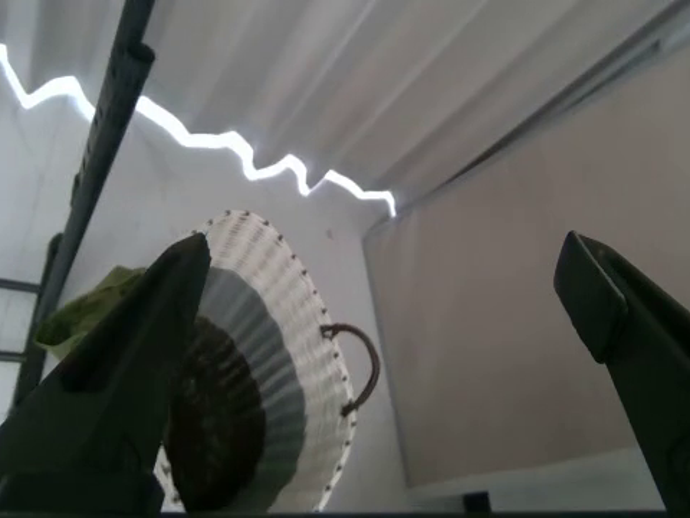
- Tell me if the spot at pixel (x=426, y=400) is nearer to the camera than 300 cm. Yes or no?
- Yes.
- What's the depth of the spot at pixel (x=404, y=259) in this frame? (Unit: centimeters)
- ~142.3 cm.
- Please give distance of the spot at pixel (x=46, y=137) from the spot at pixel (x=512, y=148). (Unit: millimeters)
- ~1143 mm.
